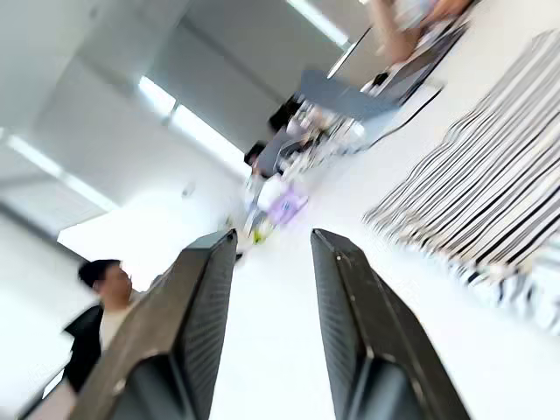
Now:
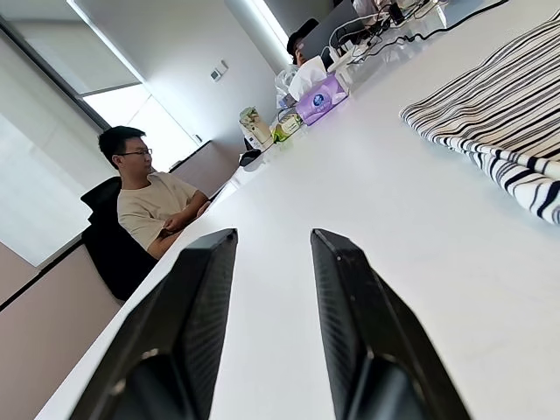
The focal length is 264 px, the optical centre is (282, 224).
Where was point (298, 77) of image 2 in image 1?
[266, 190]
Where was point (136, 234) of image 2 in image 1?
hidden
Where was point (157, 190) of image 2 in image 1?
hidden
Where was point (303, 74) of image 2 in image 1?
[269, 188]
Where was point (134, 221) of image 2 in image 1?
hidden
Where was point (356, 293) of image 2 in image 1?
on the gripper
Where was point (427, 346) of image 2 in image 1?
on the gripper
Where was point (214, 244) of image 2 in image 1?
on the gripper
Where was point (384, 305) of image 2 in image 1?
on the gripper
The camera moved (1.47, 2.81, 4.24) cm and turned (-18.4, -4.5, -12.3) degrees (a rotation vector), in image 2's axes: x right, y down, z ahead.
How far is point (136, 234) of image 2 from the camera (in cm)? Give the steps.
Same point in image 1: hidden, so can't triangulate
Estimated depth ≈ 125.9 cm
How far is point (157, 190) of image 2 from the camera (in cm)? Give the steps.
Same point in image 1: hidden, so can't triangulate
Estimated depth ≈ 138.4 cm
